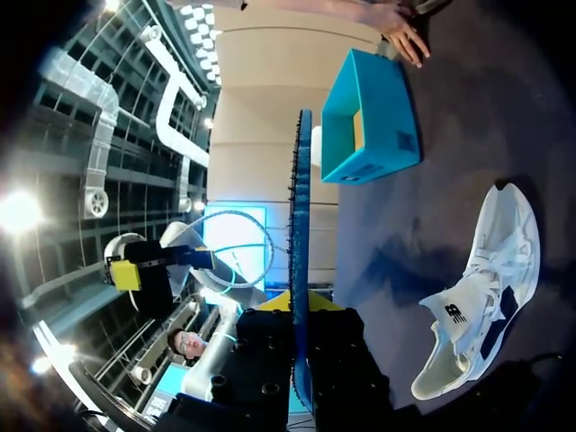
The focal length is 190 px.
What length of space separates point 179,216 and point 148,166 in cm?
225.8

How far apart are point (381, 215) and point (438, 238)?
0.772ft

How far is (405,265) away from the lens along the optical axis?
1.264 feet

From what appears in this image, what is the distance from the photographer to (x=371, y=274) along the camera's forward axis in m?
0.553

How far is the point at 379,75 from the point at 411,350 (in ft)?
2.076

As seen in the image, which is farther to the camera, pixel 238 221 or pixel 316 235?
pixel 316 235

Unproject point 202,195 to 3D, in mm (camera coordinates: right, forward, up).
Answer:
(-3236, 5647, 851)

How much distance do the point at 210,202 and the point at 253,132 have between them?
89.9 centimetres

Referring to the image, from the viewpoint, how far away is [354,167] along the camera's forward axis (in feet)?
1.454

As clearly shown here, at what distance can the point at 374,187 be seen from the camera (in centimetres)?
55.1

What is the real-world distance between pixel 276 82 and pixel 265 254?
1.978m

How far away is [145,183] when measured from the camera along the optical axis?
3626 mm

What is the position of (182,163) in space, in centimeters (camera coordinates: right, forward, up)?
(-359.1, 474.3, 176.1)

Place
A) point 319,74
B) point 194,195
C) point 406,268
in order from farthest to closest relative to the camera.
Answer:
point 194,195, point 319,74, point 406,268

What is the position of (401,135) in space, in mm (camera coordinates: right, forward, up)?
(207, 321, 177)

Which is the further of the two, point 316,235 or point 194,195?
point 194,195

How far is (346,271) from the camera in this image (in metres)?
0.785

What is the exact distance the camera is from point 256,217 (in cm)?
181.2

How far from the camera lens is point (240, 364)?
0.044m

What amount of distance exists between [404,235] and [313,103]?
206.1 centimetres

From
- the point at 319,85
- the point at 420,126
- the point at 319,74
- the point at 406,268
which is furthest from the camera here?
the point at 319,85

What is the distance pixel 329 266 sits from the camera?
213.2 cm

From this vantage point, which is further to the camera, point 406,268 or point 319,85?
point 319,85
